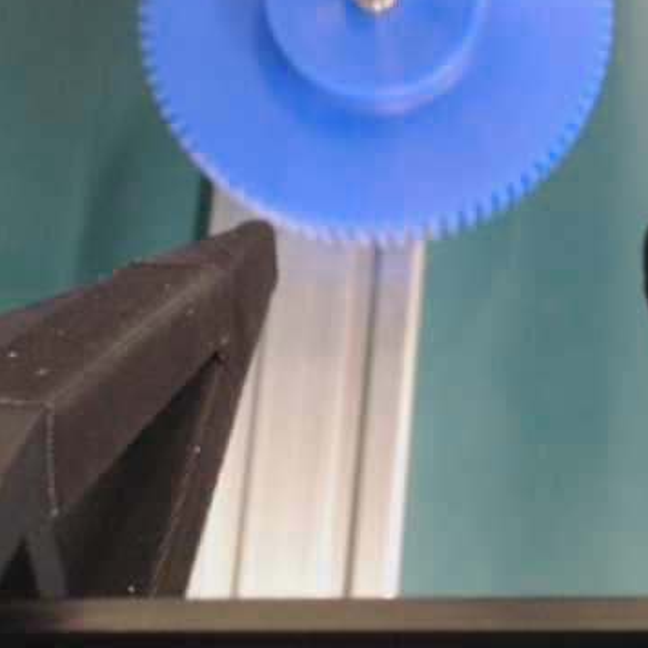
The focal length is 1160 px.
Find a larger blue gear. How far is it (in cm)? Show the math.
Location: (357, 124)
Endpoints: (142, 20), (610, 20)
Apparent size = 610 - 142 = 468 px
Physical size ≈ 12.2 cm
Distance = focal length · physical size / apparent size = 1160 · 12.2 / 468 = 30.2 cm
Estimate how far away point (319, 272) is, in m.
0.342
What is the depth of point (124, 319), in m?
0.115
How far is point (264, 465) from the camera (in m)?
0.330
